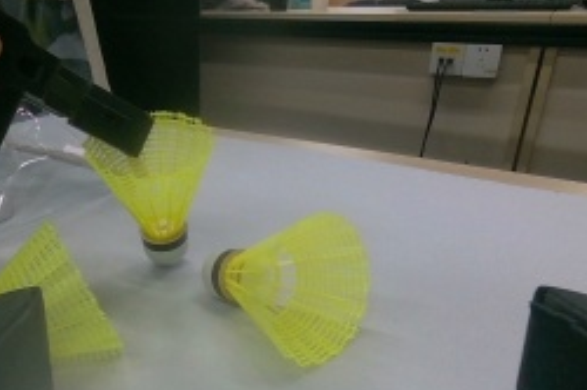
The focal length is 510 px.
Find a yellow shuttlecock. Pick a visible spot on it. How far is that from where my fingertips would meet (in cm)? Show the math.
Where the fingertips would meet: pixel (279, 301), depth ≈ 11.2 cm
Yellow shuttlecock: pixel (297, 278), depth ≈ 24.9 cm
Ahead = object depth - fingertip depth = 24.9 - 11.2 = 13.7 cm
Right of the fingertips ≈ 1.9 cm
Down from the fingertips ≈ -0.3 cm
Distance = √(ahead² + right² + down²) = √(13.7² + 1.9² + (-0.3)²) = 13.8 cm
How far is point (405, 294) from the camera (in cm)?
26.7
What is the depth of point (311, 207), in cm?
37.3
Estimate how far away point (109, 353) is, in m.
0.231
